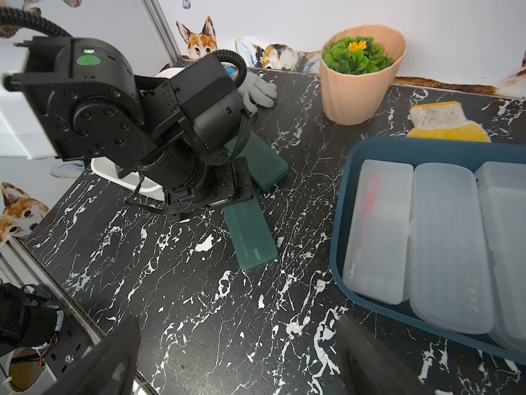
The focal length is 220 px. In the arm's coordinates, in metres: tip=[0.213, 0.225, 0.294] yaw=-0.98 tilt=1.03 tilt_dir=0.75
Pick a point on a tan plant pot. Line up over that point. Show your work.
Tan plant pot: pixel (351, 93)
Spot straight below the gripper: (289, 339)
Gap right in the picture ≈ 0.158 m
Gap up in the picture ≈ 0.352 m
Picture right, in the arm's axes = (cos(yaw), sin(yaw)) = (cos(-0.98), sin(-0.98)) = (0.557, -0.830)
Picture up, in the arm's axes = (-sin(yaw), cos(yaw)) = (0.830, 0.557)
Move = gap right × picture right + gap up × picture up = 0.158 × (0.557, -0.830) + 0.352 × (0.830, 0.557) = (0.380, 0.065) m
New position = tip + move = (0.213, 0.225) + (0.380, 0.065) = (0.593, 0.290) m
Length of the move = √(0.380² + 0.065²) = 0.386 m
Lined up to begin with (within 0.02 m)? 0.386 ≥ 0.02, so no
